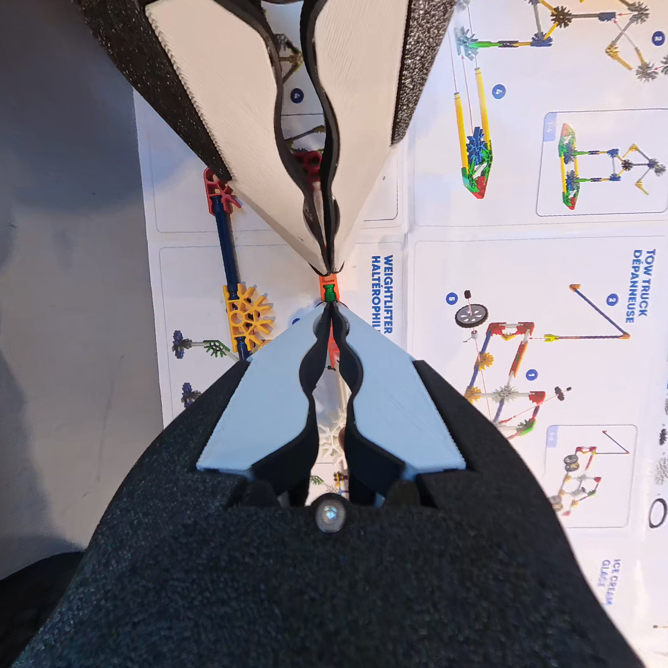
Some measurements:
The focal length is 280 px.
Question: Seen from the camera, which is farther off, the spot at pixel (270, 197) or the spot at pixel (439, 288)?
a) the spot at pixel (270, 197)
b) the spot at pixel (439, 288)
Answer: b

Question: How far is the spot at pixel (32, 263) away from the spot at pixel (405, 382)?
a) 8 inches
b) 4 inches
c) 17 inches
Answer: a

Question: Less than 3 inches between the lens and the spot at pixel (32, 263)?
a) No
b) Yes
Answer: a

